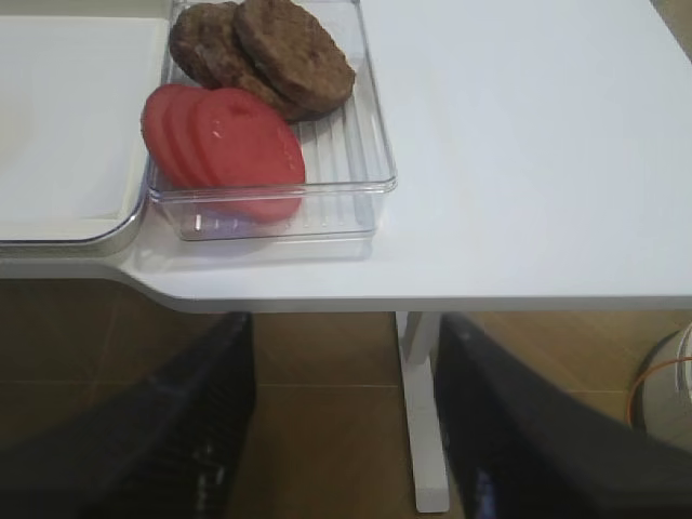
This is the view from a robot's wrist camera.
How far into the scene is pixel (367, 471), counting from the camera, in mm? 1001
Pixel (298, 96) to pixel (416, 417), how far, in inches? 32.6
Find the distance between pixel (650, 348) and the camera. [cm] 118.7
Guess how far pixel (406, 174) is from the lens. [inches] 14.2
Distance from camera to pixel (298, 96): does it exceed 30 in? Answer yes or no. No.
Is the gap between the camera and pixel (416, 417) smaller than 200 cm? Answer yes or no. Yes.
